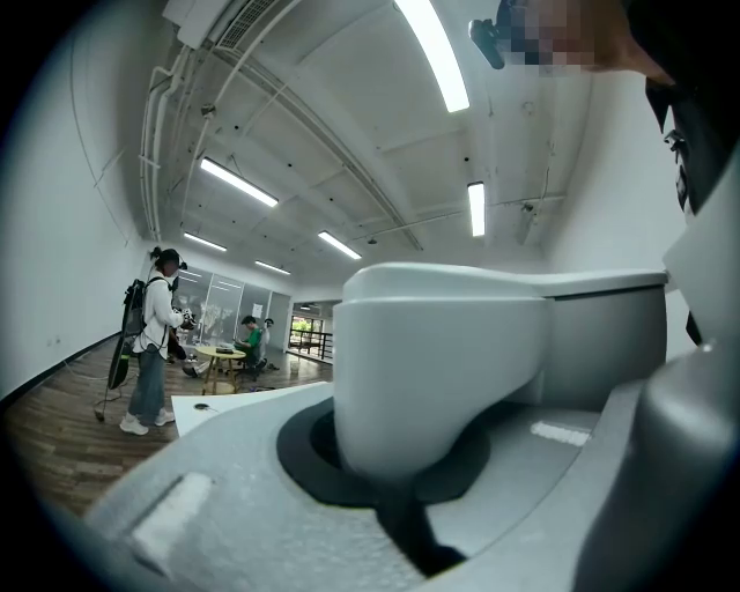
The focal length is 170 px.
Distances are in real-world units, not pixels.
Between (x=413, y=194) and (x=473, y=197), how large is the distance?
1174 mm

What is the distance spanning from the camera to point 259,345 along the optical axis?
2808 mm

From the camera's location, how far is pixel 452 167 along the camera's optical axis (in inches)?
79.64

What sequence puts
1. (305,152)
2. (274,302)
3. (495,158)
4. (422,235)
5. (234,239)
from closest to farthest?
1. (495,158)
2. (305,152)
3. (422,235)
4. (234,239)
5. (274,302)

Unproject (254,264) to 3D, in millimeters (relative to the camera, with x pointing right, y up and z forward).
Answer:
(-3974, 909, 5291)

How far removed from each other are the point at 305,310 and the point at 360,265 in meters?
2.543

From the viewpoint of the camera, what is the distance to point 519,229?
2.794 m

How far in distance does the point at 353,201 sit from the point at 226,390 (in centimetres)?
365.6

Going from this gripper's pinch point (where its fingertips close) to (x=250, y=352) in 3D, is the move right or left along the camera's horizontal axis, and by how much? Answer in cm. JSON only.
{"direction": "left", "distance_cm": 213.7}

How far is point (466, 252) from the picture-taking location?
3775 millimetres

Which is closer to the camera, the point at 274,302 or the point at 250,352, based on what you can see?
the point at 250,352

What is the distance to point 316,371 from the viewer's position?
4.046 m

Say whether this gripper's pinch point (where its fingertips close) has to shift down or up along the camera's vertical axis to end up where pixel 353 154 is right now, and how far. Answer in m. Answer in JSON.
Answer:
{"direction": "up", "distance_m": 1.864}

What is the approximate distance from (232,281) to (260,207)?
278.7cm

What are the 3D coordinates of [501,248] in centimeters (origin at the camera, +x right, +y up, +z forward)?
(291.9, 96.3, 334.3)

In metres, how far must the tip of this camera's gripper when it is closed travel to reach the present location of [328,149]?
2.687

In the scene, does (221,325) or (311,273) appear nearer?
(221,325)

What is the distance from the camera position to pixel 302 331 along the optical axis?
554.8 cm

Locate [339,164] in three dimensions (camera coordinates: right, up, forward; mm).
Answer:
(-497, 1965, 2351)

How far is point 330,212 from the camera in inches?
134.38

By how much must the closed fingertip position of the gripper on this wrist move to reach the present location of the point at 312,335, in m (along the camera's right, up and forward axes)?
(-1.968, -1.461, 5.467)

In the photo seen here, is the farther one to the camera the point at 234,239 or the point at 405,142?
the point at 234,239

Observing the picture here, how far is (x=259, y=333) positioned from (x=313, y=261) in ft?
12.524

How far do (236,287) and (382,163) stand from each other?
5449 millimetres

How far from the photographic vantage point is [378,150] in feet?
6.463

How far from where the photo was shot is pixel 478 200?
6.044 ft

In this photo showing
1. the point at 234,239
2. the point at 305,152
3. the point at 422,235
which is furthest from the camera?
the point at 234,239
